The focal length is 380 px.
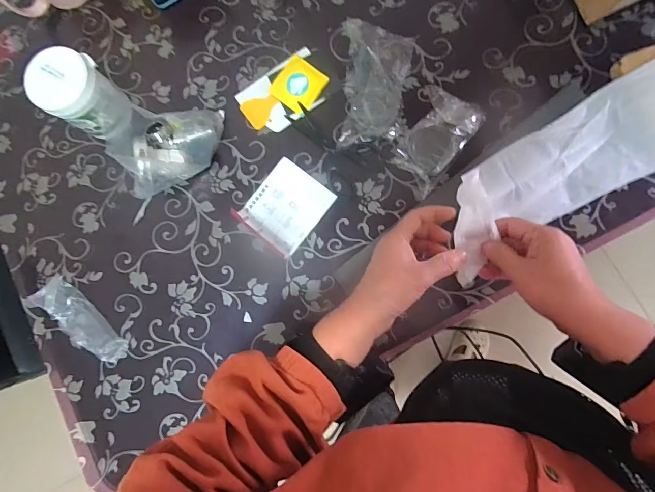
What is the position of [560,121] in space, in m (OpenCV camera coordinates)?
(0.284, -0.152, 0.465)

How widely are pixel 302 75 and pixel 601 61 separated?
39.7cm

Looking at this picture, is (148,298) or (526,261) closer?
(526,261)

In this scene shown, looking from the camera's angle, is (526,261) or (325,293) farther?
(325,293)

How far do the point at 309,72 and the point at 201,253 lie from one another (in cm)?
29.6

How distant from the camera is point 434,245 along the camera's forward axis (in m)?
0.400

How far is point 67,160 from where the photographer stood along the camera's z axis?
0.576 m

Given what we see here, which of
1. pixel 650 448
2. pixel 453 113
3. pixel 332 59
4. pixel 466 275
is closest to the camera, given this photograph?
pixel 650 448

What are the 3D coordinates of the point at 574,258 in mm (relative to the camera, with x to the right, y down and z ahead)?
(202, 11, 311)

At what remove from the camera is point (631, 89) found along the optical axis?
459mm

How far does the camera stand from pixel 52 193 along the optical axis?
1.875ft

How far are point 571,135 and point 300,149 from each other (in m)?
0.343

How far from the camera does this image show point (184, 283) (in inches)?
20.88

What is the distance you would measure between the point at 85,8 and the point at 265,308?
557mm

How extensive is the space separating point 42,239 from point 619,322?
698mm

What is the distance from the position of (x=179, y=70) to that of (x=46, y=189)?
0.268 m

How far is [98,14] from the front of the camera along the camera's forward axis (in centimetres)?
60.4

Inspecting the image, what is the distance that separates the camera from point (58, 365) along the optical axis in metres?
0.531

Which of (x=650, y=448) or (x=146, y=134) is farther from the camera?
(x=146, y=134)

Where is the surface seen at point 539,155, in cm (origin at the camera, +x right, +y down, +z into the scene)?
(25.7, -11.0, 46.0)

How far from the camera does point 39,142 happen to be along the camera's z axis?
58.7cm

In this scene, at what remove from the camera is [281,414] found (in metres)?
0.293

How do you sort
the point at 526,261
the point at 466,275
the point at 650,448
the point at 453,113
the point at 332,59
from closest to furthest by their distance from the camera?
the point at 650,448 < the point at 526,261 < the point at 466,275 < the point at 453,113 < the point at 332,59
